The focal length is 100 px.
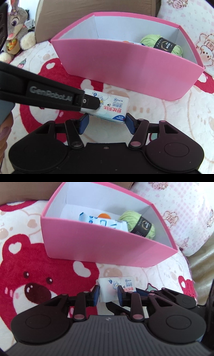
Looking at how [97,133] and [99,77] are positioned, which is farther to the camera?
[99,77]

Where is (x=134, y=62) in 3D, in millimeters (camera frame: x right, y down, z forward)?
(42, -45, 137)

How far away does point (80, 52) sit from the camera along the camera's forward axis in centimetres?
16.0

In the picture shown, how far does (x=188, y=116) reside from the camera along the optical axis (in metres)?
0.15

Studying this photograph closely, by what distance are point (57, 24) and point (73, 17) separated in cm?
10.0

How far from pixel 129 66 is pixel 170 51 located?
114mm

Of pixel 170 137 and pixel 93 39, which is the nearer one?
pixel 170 137

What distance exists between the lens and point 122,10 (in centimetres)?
22.5

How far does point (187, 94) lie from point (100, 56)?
21.0 cm

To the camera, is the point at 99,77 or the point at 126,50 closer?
the point at 126,50

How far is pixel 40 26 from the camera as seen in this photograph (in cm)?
35.7

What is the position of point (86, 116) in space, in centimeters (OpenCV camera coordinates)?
(-2.3, 2.9, 11.4)

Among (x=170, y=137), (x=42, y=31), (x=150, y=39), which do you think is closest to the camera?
(x=170, y=137)

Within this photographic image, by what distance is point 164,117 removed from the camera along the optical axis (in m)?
0.16

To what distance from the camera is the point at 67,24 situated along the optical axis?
0.32m

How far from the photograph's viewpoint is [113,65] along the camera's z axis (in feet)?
0.53

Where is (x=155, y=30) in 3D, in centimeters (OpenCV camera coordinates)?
(14.9, -18.7, 22.9)

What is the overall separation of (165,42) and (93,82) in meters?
0.19

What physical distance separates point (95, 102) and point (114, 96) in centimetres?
2.6

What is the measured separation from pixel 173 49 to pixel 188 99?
0.386 feet

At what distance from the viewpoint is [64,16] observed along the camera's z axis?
29.6 centimetres

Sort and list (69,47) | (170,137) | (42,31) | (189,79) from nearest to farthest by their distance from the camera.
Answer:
(170,137)
(189,79)
(69,47)
(42,31)

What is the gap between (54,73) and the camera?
0.25m
